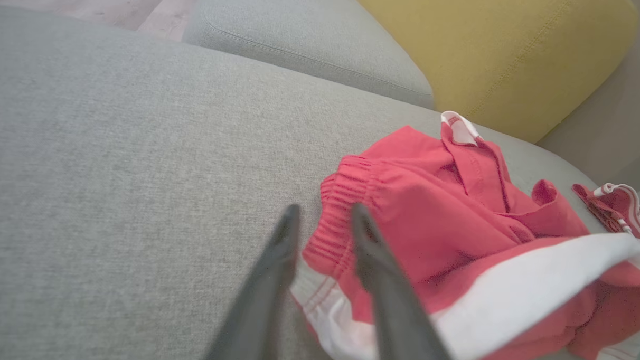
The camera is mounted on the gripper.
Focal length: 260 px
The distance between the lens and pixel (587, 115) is 62 cm.
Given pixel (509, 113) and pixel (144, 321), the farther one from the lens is pixel (509, 113).
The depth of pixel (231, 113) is 21 cm.
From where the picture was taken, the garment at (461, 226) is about 12 cm away.
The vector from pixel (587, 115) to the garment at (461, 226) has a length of 82 cm.
